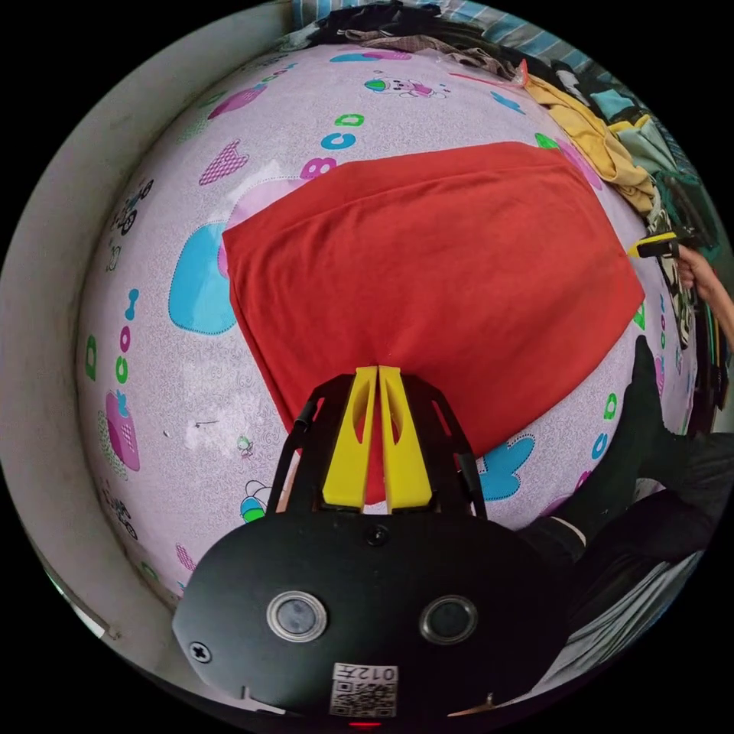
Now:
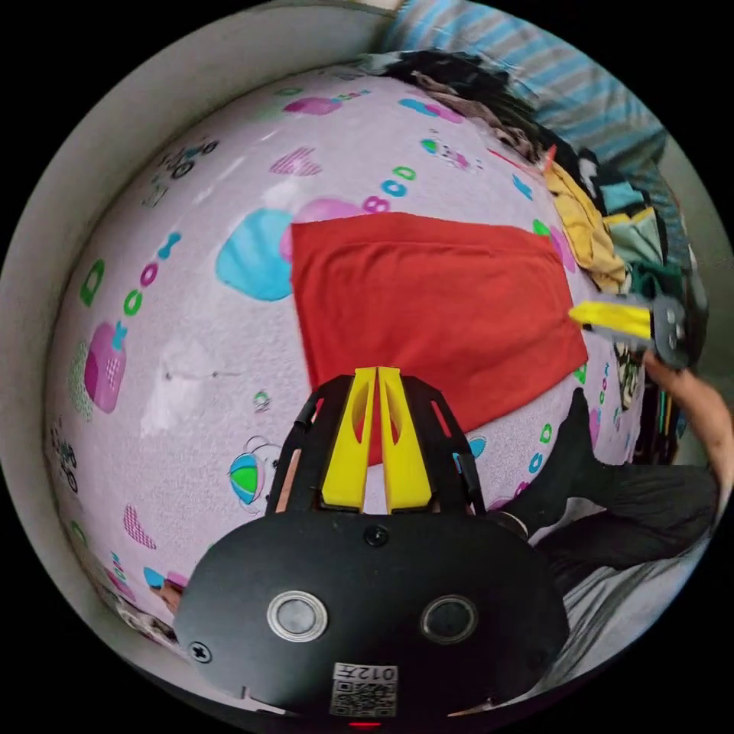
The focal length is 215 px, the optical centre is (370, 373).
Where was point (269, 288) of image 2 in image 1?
[219, 318]
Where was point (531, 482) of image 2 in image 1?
[594, 470]
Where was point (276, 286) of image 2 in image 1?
[225, 313]
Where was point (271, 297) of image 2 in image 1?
[222, 328]
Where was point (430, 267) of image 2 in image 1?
[407, 219]
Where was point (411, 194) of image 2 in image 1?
[363, 140]
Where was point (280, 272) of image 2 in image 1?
[225, 295]
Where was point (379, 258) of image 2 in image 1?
[330, 231]
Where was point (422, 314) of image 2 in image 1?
[409, 290]
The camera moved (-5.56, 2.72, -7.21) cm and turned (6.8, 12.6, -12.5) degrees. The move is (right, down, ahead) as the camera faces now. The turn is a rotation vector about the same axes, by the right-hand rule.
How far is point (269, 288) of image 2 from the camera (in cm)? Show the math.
In image 1: (219, 318)
Lens distortion: too large to triangulate
Depth by eye ~ 22.0 cm
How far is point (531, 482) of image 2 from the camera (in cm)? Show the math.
In image 1: (594, 470)
Lens distortion: too large to triangulate
Depth by eye ~ 29.3 cm
